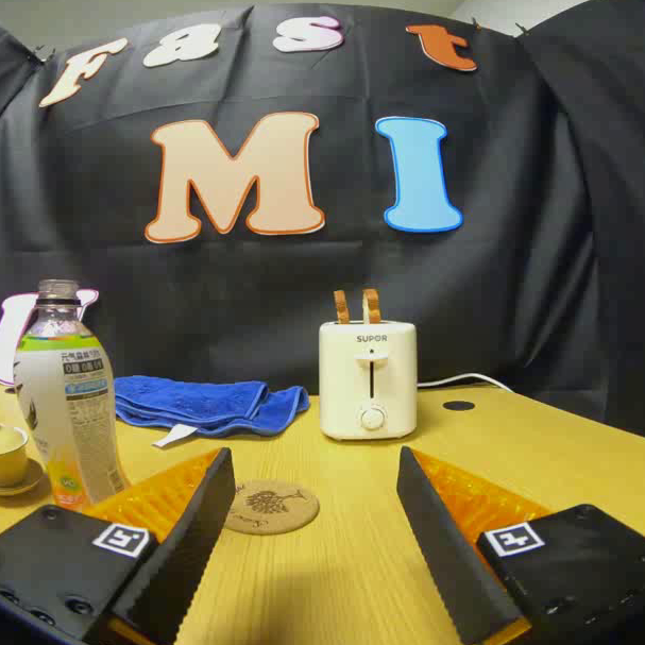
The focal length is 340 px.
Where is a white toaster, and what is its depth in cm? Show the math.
Pixel: (369, 351)
Opposite edges: (319, 380), (417, 380)
Size in the image = 417 - 319 = 98 px
True size: about 12.7 cm
Distance = focal length * true size / size in the image = 340 * 12.7 / 98 = 44.1 cm
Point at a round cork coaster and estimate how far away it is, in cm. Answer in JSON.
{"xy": [274, 508], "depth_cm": 26.6}
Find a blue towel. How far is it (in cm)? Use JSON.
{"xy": [222, 409], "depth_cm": 54.0}
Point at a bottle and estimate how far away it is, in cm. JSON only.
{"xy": [62, 367], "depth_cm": 14.2}
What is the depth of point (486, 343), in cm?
72.6
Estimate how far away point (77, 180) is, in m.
0.74
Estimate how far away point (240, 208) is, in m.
0.72
